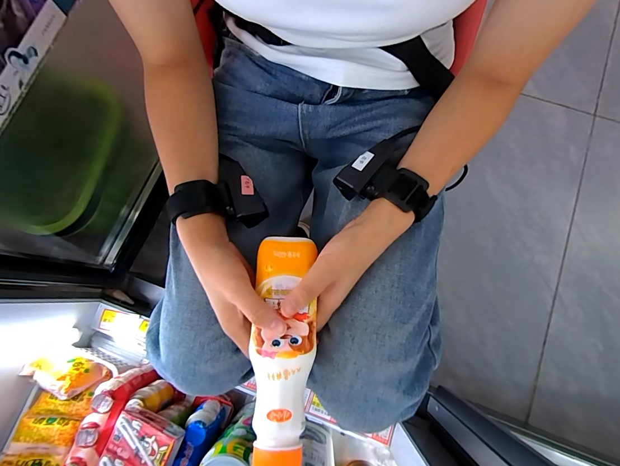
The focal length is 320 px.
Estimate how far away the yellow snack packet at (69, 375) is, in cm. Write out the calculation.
Opposite edges: (19, 373), (108, 371)
Physical span ≈ 14.4 cm
Span in pixels = √((108 - 19)² + (373 - 371)²) = 89 px
Distance from the camera = focal length · physical span / span in pixels = 320 · 14.4 / 89 = 51.8 cm
